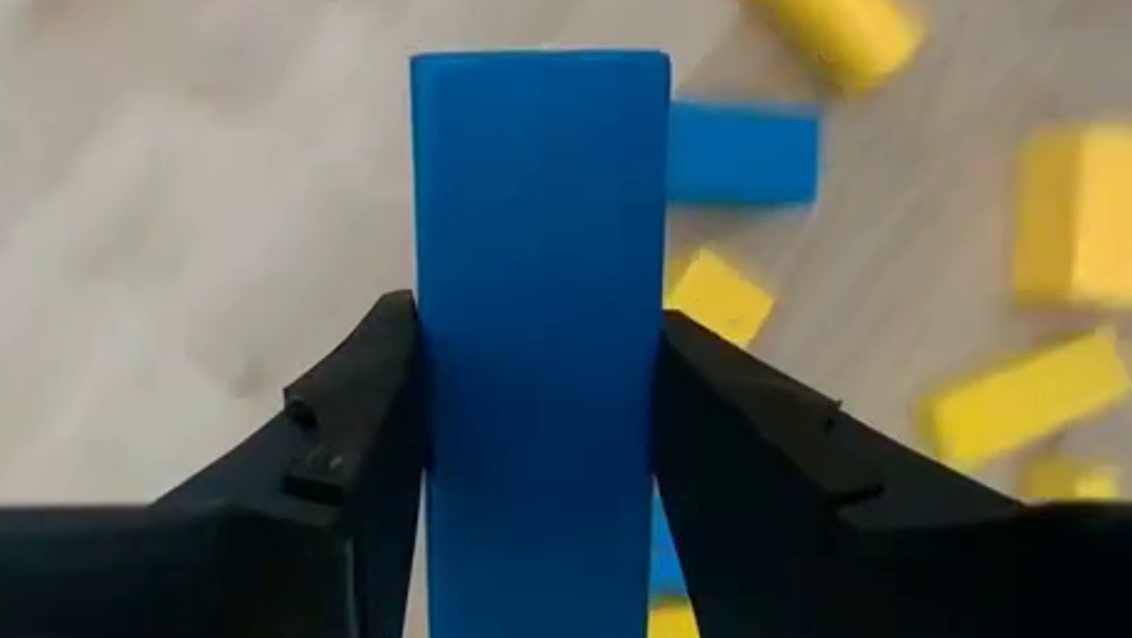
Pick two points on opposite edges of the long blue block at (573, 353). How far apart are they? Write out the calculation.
Physical span ≈ 2.7 cm
Opposite edges: (426, 353), (656, 353)
Apparent span = 656 - 426 = 230 px
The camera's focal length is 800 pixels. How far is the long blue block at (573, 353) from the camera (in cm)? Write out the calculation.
Depth = focal length × physical span / apparent span = 800 × 2.7 / 230 = 9.4 cm
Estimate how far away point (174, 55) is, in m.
0.264
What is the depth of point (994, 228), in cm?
29.4
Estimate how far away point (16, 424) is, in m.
0.252
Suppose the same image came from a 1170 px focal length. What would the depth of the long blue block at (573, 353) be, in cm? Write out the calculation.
Depth = focal length × physical span / apparent span = 1170 × 2.7 / 230 = 13.7 cm
